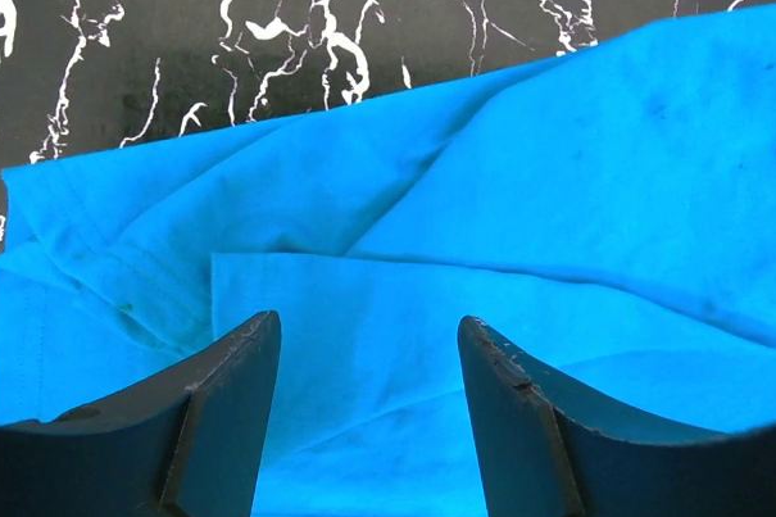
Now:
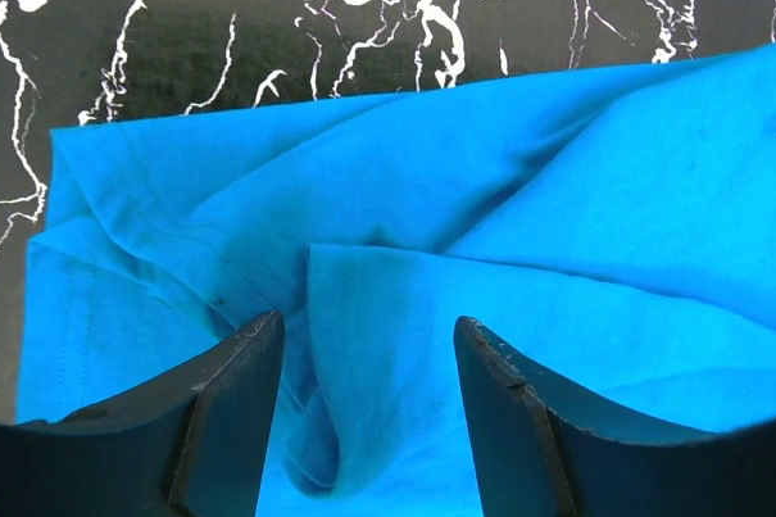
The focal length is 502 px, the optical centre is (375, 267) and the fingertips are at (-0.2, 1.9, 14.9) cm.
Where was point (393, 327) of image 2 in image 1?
[302, 325]
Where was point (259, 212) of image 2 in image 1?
[177, 228]
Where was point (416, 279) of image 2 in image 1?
[319, 279]
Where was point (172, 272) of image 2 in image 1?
[90, 286]
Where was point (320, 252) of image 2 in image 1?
[222, 260]
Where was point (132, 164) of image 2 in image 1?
[70, 194]
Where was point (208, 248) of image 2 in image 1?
[121, 263]
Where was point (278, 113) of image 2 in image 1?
[198, 140]
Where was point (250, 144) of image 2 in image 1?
[173, 169]
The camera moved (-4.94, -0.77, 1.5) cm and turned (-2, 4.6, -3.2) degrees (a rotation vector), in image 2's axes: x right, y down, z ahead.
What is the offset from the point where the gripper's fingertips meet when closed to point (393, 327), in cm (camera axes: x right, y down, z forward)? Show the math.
Match in image 1: (302, 325)
Lens distortion: small
With the camera's turn undone = (302, 325) rotated by (2, -4.6, 3.2) degrees = (258, 303)
Parallax in x = 258 - 393 = -135 px
Pixels from centre = 258 - 375 = -117 px
Depth = (focal length * move right - pixels from centre * move ahead) / parallax = (502 * (-4.94) - (-117) * 1.5) / (-135) = (-2479.88 - (-175.5)) / (-135) = -2304.38 / (-135) = 17.1 cm
Right of the camera = (x - centre x) * depth / focal length = (393 - 375) * 17.1 / 502 = 0.6 cm
Down from the camera = (y - centre y) * depth / focal length = (327 - 267) * 17.1 / 502 = 2.0 cm
From the fingertips = (right, down, depth) - fingertips = (0.6, 2.0, 17.1) - (-0.2, 1.9, 14.9) = (0.8, 0.1, 2.2) cm
Is that point where the fingertips would close? maybe
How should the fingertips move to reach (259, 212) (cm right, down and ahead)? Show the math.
Match in image 1: (177, 228)
Lens distortion: small
With the camera's turn undone = (177, 228) rotated by (2, -4.6, 3.2) degrees = (131, 196)
Parallax in x = 131 - 259 = -128 px
Pixels from centre = 131 - 375 = -244 px
Depth = (focal length * move right - pixels from centre * move ahead) / parallax = (502 * (-4.94) - (-244) * 1.5) / (-128) = (-2479.88 - (-366)) / (-128) = -2113.88 / (-128) = 16.5 cm
Right of the camera = (x - centre x) * depth / focal length = (259 - 375) * 16.5 / 502 = -3.8 cm
Down from the camera = (y - centre y) * depth / focal length = (212 - 267) * 16.5 / 502 = -1.8 cm
From the fingertips = (right, down, depth) - fingertips = (-3.8, -1.8, 16.5) - (-0.2, 1.9, 14.9) = (-3.6, -3.7, 1.6) cm
Is that point where the fingertips would close? no
